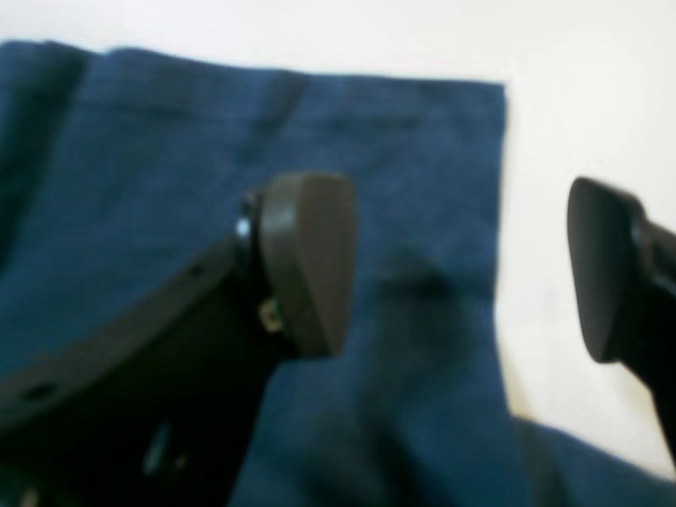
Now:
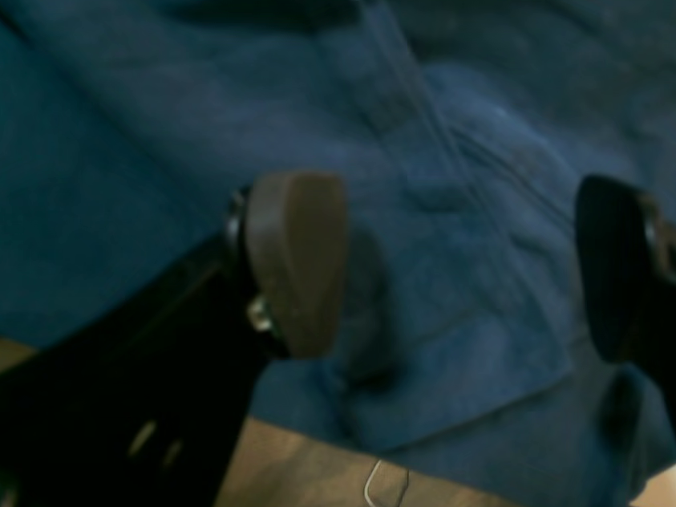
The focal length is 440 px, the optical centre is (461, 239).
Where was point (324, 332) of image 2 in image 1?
on the gripper
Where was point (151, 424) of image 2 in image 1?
on the gripper
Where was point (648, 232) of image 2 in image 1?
on the gripper
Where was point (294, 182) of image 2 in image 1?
on the gripper
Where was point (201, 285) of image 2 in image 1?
on the gripper
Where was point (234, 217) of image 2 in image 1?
on the gripper
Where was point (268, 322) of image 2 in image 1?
on the gripper
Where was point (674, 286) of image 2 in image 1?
on the gripper
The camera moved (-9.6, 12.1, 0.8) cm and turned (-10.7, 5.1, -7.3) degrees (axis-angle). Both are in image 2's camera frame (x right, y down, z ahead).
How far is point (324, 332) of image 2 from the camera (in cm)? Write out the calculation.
In image 1: it moves with the camera, so can't triangulate
Estimated depth ≈ 8.8 cm
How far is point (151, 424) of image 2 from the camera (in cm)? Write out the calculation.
In image 1: it moves with the camera, so can't triangulate
Estimated depth ≈ 5.9 cm
